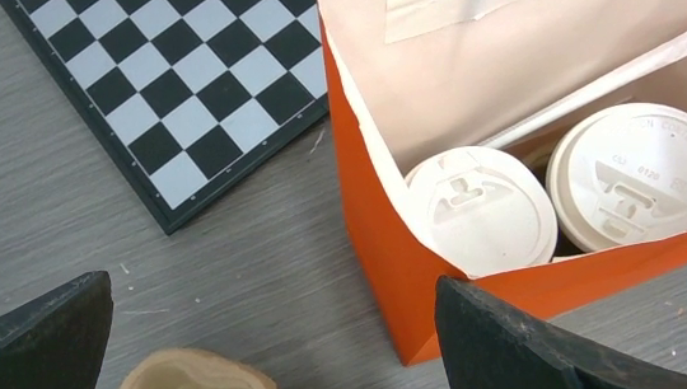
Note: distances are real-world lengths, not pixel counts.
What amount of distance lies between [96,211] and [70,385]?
356mm

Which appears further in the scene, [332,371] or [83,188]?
[83,188]

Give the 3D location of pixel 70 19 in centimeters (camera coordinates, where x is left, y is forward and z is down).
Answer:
(24.8, 48.2, -16.0)

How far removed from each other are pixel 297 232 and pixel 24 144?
260mm

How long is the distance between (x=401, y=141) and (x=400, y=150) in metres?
0.01

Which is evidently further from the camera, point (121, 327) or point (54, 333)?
point (121, 327)

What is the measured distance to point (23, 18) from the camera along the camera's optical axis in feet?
1.59

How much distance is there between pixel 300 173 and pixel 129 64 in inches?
7.05

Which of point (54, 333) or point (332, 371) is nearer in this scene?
point (54, 333)

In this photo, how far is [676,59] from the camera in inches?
12.54

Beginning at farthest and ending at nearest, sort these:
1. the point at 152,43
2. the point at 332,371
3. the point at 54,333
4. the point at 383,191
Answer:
the point at 152,43 > the point at 332,371 > the point at 383,191 > the point at 54,333

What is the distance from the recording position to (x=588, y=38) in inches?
11.48

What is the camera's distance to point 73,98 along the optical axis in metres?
0.45

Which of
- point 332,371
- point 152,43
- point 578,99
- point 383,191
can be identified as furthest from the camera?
point 152,43

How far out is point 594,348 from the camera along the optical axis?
3.84 inches

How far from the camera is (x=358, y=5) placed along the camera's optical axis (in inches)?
7.69

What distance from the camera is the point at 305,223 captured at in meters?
0.43

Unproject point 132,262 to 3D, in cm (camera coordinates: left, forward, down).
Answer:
(16.8, 42.2, 5.4)

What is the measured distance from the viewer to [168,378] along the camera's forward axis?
0.33 m

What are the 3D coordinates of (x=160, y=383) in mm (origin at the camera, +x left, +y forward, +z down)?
(114, 329, 119)

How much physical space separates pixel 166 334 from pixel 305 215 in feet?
0.46

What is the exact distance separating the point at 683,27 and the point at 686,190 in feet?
0.30

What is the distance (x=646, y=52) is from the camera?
34.0 cm
